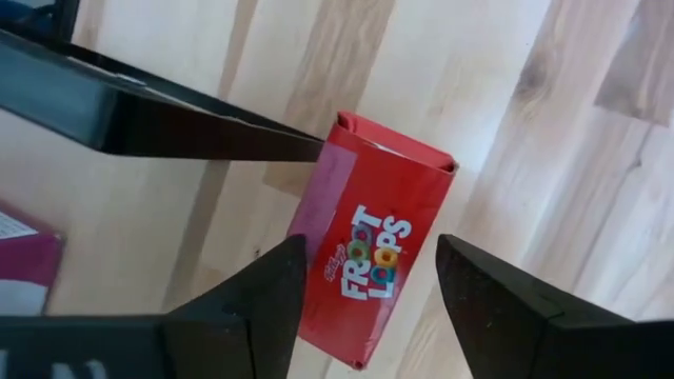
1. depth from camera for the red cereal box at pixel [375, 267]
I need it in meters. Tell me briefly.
The camera is separated from the red cereal box at pixel [375, 267] by 0.10m.
